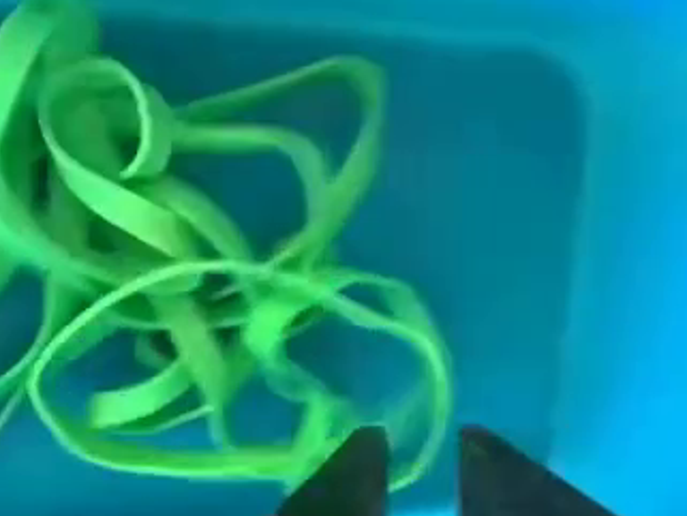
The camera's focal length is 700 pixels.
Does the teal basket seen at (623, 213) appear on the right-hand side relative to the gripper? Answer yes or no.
yes
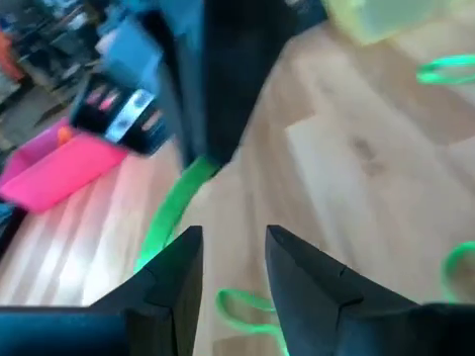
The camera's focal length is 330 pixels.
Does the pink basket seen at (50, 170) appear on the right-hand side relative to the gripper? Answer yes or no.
no
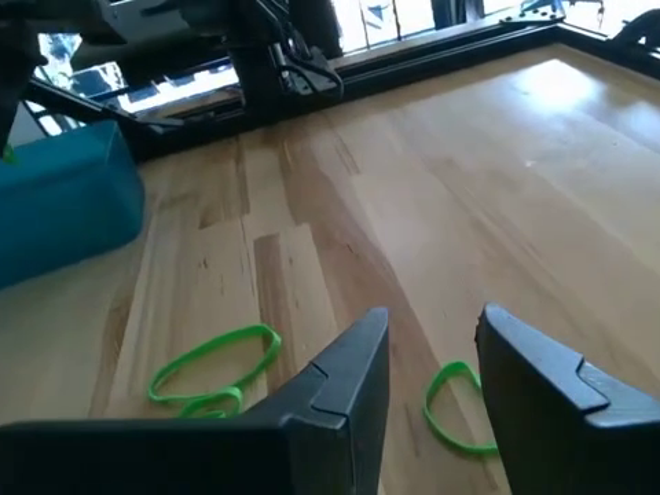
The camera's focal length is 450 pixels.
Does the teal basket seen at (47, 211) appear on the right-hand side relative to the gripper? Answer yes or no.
no
